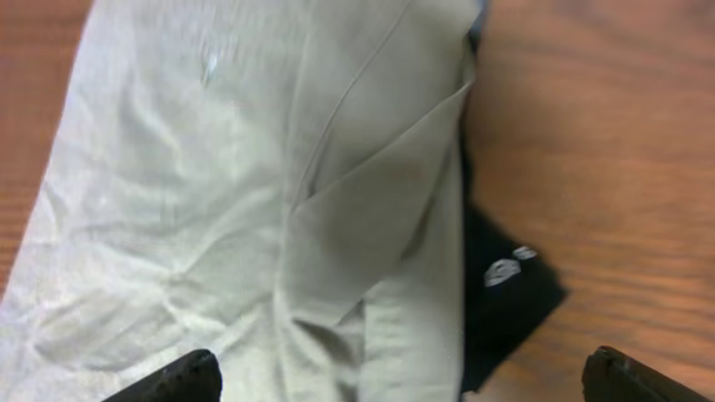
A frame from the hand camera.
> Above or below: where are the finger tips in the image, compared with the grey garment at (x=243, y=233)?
below
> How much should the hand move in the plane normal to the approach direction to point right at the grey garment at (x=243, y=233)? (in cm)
left 8.8 / down 3.0
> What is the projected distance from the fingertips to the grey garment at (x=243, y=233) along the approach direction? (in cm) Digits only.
12.8
